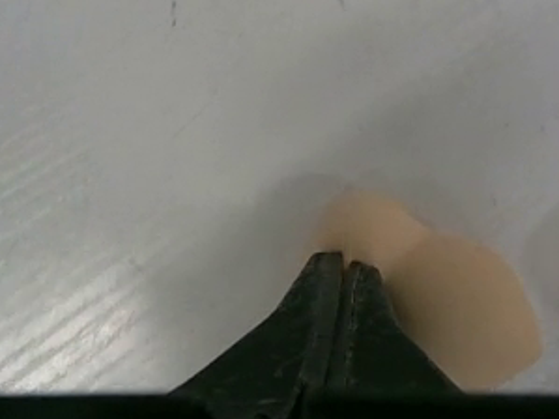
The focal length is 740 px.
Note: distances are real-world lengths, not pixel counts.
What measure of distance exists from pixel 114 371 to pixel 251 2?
0.090m

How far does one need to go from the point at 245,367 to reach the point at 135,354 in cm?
8.7

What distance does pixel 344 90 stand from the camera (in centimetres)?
17.5

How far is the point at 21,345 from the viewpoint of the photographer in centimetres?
17.1

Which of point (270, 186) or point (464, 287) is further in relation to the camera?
point (270, 186)

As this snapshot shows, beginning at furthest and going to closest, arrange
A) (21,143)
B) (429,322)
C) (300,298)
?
1. (21,143)
2. (429,322)
3. (300,298)

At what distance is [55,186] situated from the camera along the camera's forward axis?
6.76 inches

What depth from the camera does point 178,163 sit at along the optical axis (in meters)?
0.173

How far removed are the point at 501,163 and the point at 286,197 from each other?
5.4 cm

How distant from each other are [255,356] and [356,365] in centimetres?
1.3

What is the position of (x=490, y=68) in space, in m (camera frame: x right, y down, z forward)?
(0.052, -0.035, 0.177)

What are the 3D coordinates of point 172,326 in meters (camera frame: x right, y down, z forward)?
(-0.024, 0.027, 0.172)

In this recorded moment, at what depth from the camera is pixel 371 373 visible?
8.7 cm

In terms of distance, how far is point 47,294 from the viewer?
0.561 ft

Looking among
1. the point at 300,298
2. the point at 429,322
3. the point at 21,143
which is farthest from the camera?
the point at 21,143

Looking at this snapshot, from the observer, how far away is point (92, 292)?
0.563ft

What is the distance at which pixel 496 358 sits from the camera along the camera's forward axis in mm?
156

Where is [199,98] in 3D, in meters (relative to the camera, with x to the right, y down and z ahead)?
(-0.018, -0.026, 0.174)

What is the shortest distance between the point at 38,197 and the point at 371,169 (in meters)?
0.076

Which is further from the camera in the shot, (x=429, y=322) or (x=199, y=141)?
(x=199, y=141)

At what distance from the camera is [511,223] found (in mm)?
176

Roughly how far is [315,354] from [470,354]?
2.76 inches
